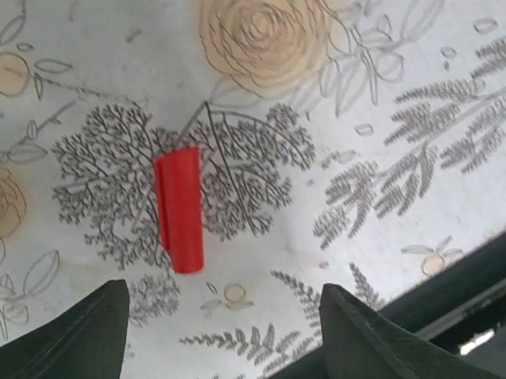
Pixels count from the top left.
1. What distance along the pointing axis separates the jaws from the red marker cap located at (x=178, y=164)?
0.033 meters along the approach axis.
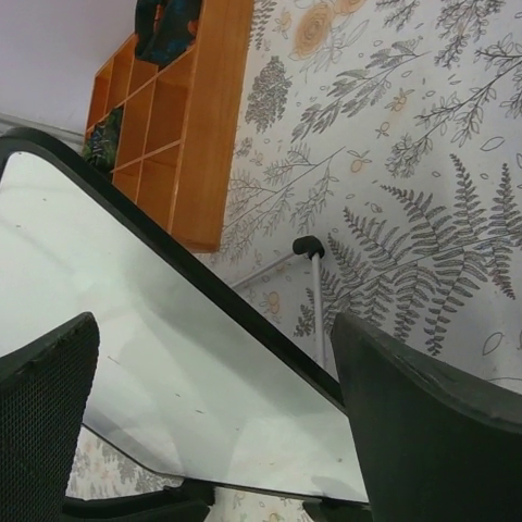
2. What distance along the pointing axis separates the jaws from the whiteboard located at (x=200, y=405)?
0.007 meters along the approach axis.
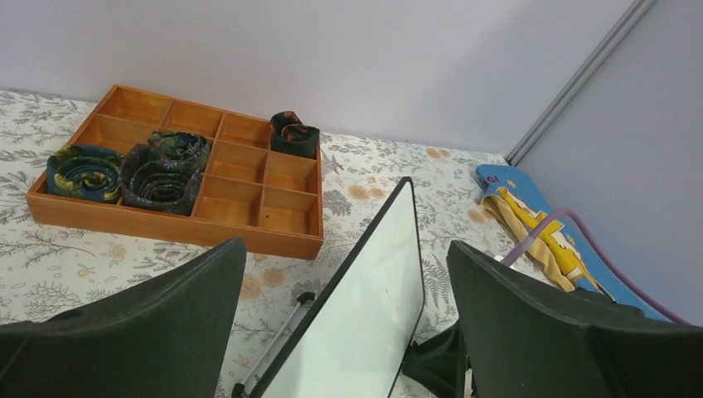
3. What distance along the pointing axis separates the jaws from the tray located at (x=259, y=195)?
0.268 meters along the approach axis.
